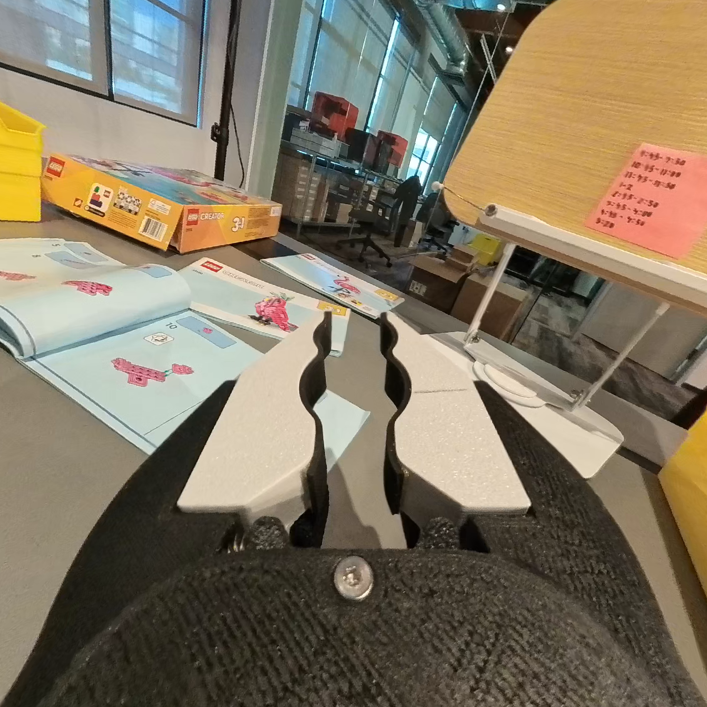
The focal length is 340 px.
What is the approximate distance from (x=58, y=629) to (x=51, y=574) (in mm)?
116

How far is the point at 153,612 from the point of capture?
1.89 inches

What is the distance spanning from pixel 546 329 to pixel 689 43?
3.736 m

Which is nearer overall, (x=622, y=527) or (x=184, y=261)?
(x=622, y=527)

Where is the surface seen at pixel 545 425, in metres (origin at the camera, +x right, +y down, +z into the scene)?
(0.191, 0.070, 0.332)

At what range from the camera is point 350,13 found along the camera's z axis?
3776 mm

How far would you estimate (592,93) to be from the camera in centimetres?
30.1

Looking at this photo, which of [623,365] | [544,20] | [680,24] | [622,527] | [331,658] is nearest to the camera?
[331,658]

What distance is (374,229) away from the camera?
4.167 meters

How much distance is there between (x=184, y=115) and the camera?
2894 millimetres

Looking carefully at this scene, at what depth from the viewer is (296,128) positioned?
131.59 inches

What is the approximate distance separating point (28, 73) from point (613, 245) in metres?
3.260

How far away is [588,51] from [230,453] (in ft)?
1.492

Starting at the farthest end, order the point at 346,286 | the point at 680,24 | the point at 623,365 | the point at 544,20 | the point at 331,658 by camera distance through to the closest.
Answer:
the point at 623,365 > the point at 346,286 > the point at 544,20 > the point at 680,24 > the point at 331,658

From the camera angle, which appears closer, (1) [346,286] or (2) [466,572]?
(2) [466,572]

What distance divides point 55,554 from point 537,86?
49.6 centimetres

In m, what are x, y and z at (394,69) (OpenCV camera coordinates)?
(0.609, -4.205, 4.828)

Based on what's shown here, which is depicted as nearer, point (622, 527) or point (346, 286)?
point (622, 527)

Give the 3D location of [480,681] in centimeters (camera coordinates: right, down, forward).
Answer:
(1.6, 4.0, 4.2)

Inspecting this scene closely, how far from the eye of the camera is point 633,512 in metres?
0.263

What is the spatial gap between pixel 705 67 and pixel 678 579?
388mm

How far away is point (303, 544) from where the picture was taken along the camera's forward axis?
16.7 centimetres

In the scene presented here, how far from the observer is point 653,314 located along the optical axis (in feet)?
0.963
